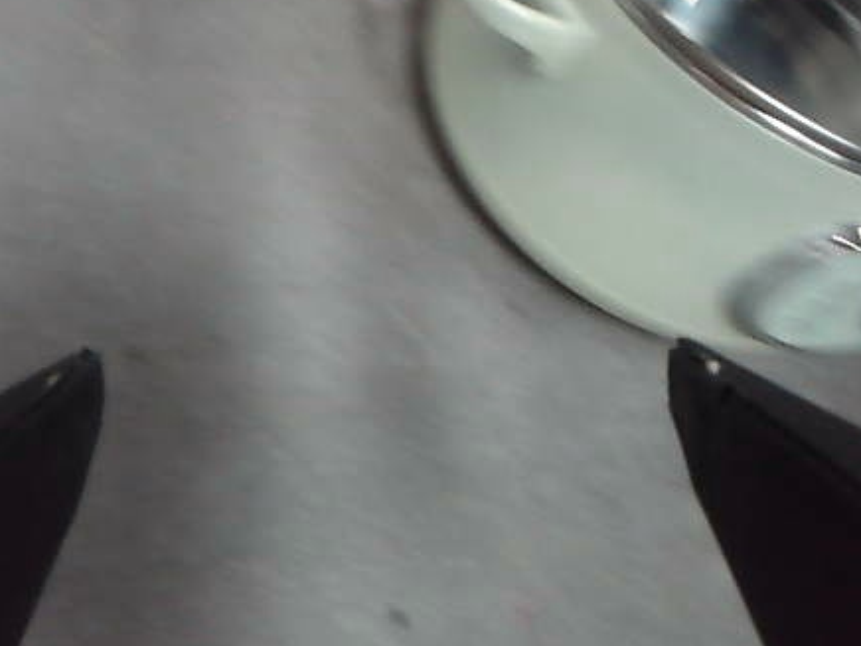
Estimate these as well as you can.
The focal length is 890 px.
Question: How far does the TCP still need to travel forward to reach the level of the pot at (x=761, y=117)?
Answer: approx. 13.2 cm

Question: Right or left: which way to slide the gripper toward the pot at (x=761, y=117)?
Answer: right

